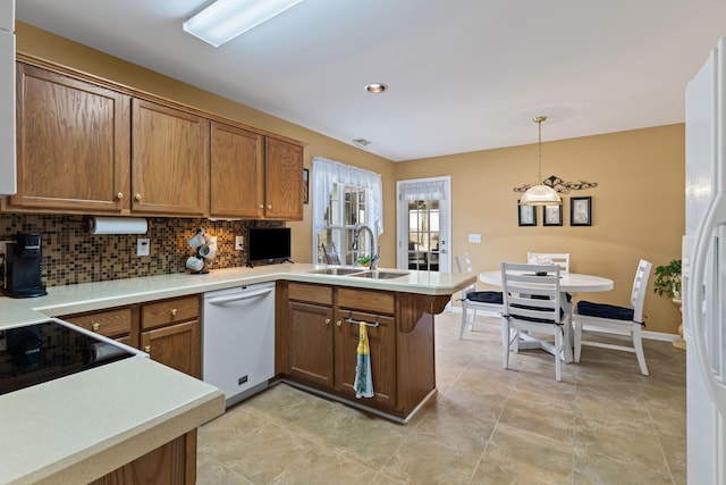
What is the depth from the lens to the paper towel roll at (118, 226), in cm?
213.1
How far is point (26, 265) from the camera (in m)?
1.756
